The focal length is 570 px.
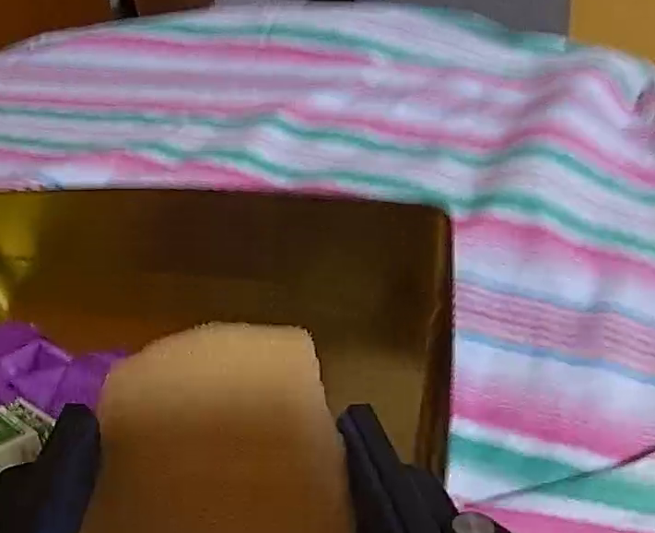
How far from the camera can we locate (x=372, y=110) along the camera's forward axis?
14.82 inches

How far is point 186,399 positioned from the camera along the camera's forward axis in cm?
12.1

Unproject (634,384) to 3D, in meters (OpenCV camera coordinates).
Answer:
(0.128, 0.046, 0.204)

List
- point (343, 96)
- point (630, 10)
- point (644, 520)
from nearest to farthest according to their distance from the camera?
point (644, 520)
point (343, 96)
point (630, 10)

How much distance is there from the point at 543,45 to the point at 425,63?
10.5 cm

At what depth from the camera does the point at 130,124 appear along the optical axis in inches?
15.90

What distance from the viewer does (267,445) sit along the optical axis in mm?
116

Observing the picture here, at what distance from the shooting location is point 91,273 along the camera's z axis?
28.0 cm

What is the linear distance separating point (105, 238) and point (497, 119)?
255 millimetres

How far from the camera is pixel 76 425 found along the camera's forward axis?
3.88 inches

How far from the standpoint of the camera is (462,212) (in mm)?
285

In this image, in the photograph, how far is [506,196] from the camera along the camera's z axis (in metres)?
0.284

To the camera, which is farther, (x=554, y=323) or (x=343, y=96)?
(x=343, y=96)

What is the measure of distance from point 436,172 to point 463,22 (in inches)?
7.73

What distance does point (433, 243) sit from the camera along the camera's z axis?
22.1 centimetres

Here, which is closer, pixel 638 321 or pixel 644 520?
pixel 644 520

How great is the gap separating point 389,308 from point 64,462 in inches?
7.04

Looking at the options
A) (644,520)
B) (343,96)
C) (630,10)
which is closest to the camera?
(644,520)

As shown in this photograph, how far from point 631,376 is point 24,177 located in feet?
1.297

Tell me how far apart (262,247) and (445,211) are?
0.280 ft

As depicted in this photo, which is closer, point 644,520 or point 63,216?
point 644,520

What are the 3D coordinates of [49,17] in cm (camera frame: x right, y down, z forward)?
(-49.6, -46.8, 88.1)

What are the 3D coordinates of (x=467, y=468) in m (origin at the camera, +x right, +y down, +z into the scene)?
(0.052, 0.071, 0.190)
